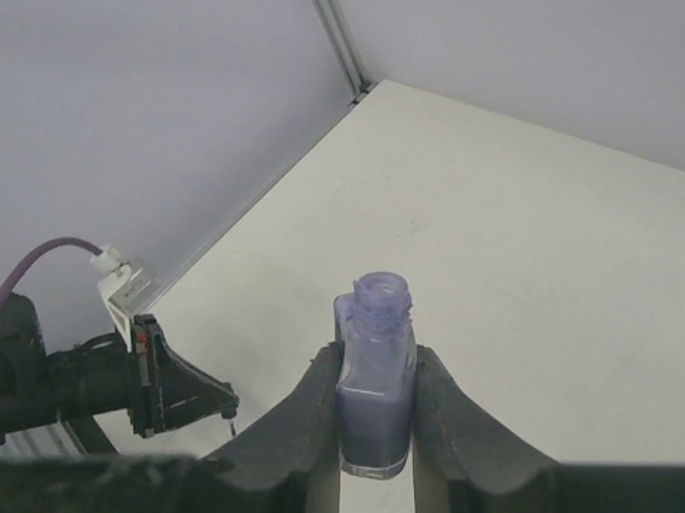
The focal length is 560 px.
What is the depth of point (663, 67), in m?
0.58
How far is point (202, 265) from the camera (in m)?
0.84
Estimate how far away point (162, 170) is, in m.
0.83
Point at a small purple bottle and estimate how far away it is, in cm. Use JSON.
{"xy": [375, 390], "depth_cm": 11.4}
